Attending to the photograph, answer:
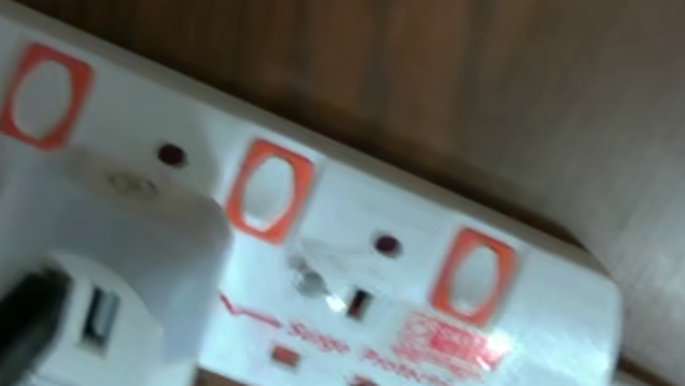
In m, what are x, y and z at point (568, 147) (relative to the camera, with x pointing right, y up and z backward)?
(0.060, 0.012, -0.158)

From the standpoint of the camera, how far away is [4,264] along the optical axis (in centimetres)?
11.1

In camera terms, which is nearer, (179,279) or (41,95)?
(179,279)

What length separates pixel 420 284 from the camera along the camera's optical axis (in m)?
0.145

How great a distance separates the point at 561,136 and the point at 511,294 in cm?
4.4

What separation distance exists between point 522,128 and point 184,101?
8.5cm

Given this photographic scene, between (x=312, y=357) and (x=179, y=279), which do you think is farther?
(x=312, y=357)

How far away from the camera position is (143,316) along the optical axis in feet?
0.367

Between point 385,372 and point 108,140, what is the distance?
0.288 feet

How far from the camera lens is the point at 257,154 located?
14.2cm

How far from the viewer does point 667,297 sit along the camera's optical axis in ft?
0.557

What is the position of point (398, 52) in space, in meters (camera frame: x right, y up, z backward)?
(0.014, 0.035, -0.153)

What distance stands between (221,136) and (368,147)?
0.131 feet

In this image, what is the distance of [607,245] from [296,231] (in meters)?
0.089

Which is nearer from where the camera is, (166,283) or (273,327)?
(166,283)

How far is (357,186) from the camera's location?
144mm

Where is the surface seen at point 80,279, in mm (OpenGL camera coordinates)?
(-48, -16, -110)

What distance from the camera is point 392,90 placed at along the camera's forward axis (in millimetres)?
155

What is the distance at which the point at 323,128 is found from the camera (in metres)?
0.159

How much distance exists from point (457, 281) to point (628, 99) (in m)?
0.064

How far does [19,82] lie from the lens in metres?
0.137
